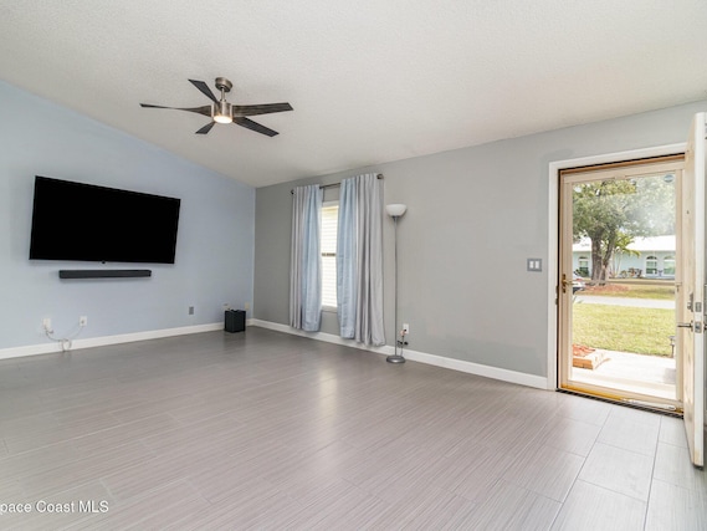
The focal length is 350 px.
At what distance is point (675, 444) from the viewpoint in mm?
2523

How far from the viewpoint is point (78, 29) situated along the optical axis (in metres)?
2.95

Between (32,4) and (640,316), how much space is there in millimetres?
6001

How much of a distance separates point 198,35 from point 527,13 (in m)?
2.45

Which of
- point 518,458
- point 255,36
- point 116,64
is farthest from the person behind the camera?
point 116,64

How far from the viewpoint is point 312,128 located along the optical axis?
4172 millimetres

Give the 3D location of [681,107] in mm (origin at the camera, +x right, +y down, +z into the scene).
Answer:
(2647, -1278, 3003)

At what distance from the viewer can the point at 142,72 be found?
3.45 meters

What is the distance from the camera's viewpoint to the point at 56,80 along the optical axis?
12.4 feet

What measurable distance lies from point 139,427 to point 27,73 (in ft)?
13.3

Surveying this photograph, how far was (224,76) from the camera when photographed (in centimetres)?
331

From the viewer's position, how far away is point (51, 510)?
1617 millimetres

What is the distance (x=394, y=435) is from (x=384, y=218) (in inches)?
116

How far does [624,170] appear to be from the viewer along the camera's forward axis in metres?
3.36

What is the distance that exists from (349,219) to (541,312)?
2.68m

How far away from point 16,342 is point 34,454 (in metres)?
2.94

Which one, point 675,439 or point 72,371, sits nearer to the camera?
point 675,439

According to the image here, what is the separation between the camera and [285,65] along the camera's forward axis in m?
3.09

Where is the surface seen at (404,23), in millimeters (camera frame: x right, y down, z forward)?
(350, -1693, 2495)

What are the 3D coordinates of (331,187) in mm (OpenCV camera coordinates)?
(-359, -1216, 5493)

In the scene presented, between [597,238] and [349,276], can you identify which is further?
[349,276]

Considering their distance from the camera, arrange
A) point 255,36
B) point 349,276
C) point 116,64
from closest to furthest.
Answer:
point 255,36 → point 116,64 → point 349,276

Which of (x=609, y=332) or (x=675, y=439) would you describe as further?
(x=609, y=332)
